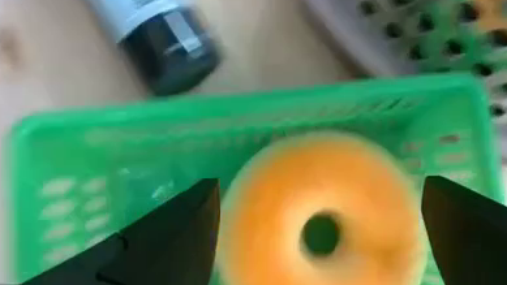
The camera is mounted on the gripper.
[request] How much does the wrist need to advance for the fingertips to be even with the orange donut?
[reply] 42 mm
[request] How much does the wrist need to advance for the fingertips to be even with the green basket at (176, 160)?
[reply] 67 mm
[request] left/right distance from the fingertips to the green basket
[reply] left by 60 mm
